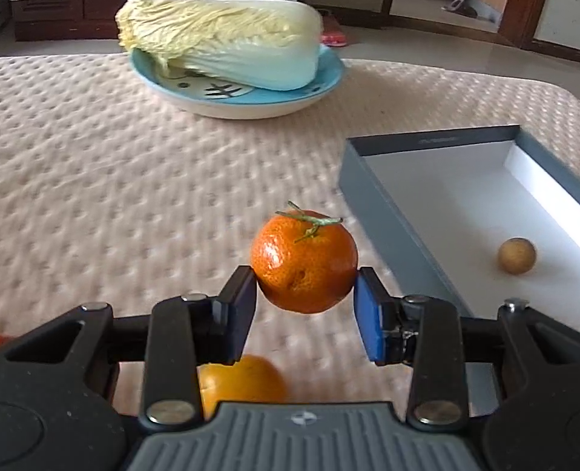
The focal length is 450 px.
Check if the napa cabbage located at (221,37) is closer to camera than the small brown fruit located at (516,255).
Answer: No
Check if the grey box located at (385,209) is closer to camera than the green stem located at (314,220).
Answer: No
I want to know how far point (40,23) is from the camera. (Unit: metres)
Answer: 1.436 m
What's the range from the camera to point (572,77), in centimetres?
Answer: 212.1 cm
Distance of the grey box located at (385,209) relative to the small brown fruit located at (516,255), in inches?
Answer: 3.6 in
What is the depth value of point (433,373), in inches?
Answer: 2.9 in
